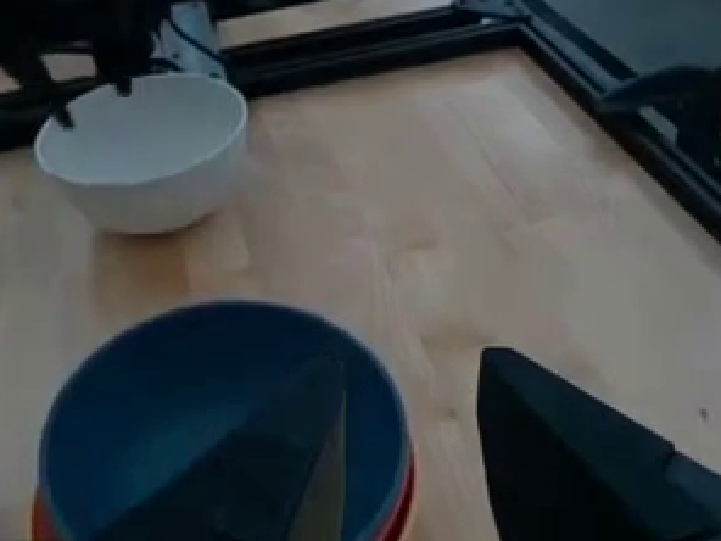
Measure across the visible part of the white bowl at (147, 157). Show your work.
Actual size ~ 14.8 cm
Edges: (35, 153), (244, 153)
Size in the image = 244 - 35 = 209 px
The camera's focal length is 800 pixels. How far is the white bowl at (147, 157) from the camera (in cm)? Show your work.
Depth = focal length * actual size / size in the image = 800 * 14.8 / 209 = 56.7 cm
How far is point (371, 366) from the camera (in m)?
0.33
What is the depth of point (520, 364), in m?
0.10
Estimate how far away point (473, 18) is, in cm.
78.7
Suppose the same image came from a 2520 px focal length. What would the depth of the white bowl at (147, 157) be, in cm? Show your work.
Depth = focal length * actual size / size in the image = 2520 * 14.8 / 209 = 178.4 cm
